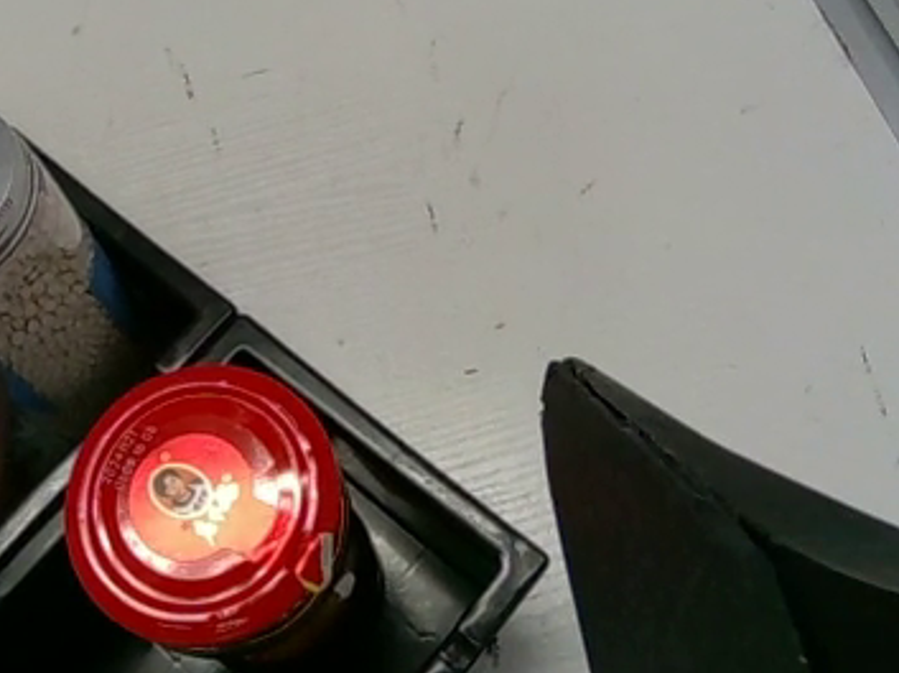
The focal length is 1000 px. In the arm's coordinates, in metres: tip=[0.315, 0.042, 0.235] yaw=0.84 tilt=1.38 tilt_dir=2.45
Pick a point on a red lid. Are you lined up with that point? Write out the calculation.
Red lid: at (207, 503)
Spot straight below the gripper: (351, 527)
Offset right in the image ≈ -0.032 m
Offset up in the image ≈ 0.005 m
Image right, in the arm's axes = (cos(yaw), sin(yaw)) = (cos(0.84), sin(0.84)) = (0.667, 0.745)
Image up, in the arm's axes = (-sin(yaw), cos(yaw)) = (-0.745, 0.667)
Move = offset right × image right + offset up × image up = -0.032 × (0.667, 0.745) + 0.005 × (-0.745, 0.667) = (-0.025, -0.021) m
Target = tip + move = (0.315, 0.042) + (-0.025, -0.021) = (0.290, 0.021) m
Length of the move = √((-0.025)² + (-0.021)²) = 0.033 m
Lined up (within 0.02 m)? 0.033 ≥ 0.02, so no
